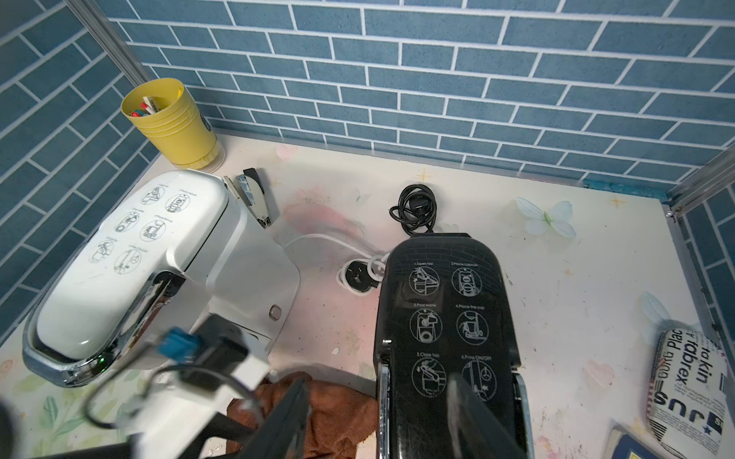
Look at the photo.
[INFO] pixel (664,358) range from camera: 365 millimetres
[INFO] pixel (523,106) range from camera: 468 millimetres
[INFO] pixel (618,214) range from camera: 503 millimetres
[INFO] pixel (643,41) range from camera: 352 millimetres
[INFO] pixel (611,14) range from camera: 340 millimetres
